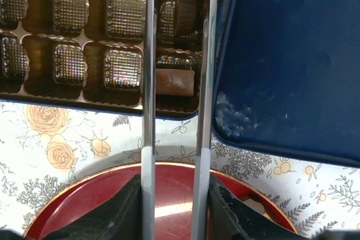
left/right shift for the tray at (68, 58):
9.0 cm left
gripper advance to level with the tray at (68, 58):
13.2 cm
